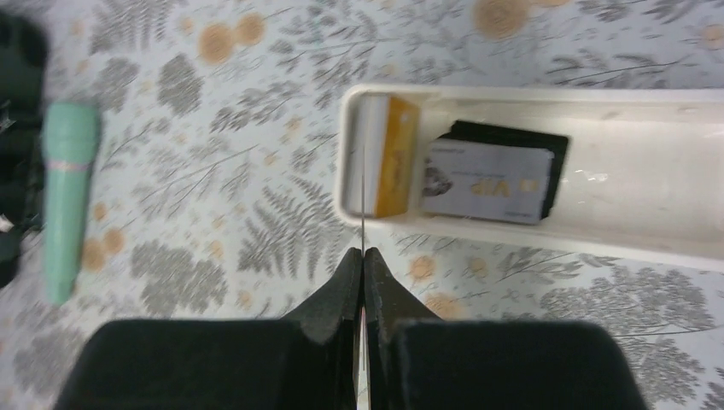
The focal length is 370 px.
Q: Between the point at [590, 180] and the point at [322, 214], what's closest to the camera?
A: the point at [590, 180]
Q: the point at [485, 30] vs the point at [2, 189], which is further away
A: the point at [2, 189]
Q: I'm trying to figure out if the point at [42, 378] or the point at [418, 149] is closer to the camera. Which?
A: the point at [418, 149]
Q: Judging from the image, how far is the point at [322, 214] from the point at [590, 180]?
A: about 21.6 cm
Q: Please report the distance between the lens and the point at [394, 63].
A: about 30.8 cm
